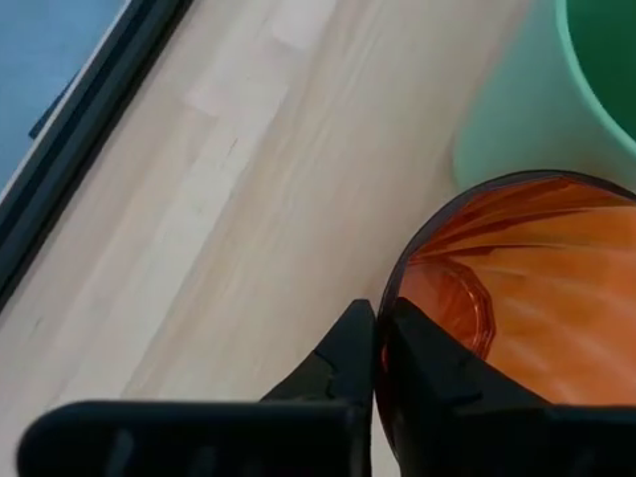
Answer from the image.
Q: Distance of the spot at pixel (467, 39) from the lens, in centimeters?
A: 24.8 centimeters
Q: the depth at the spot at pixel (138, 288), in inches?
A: 9.8 inches
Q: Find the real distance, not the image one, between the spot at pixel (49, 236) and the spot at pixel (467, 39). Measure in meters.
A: 0.272 meters
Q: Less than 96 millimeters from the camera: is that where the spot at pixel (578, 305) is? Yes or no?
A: no
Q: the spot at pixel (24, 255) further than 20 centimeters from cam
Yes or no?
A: yes
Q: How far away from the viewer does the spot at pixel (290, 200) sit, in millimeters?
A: 231 millimeters
